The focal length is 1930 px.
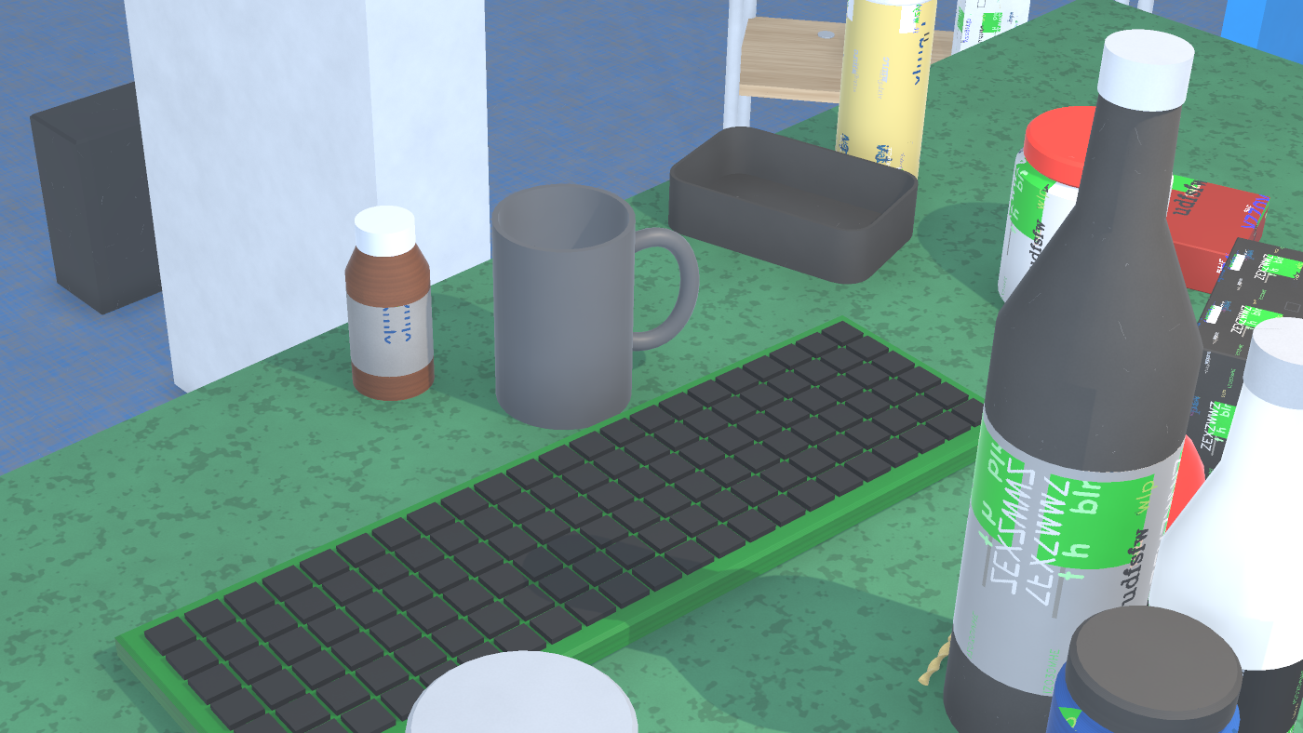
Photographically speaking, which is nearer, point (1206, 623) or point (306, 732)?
point (1206, 623)

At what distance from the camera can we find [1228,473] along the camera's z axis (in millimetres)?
655

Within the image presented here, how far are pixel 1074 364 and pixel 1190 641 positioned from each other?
10.6cm

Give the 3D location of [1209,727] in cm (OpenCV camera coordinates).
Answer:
(18.0, 11.7, 62.3)

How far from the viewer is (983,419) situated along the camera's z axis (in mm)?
741

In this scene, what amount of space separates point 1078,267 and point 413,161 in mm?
1358

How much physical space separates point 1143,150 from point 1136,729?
195 mm

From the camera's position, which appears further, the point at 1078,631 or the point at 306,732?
the point at 306,732

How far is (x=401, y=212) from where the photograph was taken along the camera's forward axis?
38.34 inches

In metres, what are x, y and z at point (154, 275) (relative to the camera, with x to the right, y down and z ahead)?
(-0.678, -0.124, 2.638)

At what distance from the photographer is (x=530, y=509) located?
2.947 feet

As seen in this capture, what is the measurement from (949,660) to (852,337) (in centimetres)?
26.6

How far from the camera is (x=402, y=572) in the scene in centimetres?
85.7

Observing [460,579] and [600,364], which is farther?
[600,364]

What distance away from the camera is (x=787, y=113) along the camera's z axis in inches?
125.52

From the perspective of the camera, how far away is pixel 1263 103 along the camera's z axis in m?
1.335

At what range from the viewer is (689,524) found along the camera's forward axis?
2.925ft
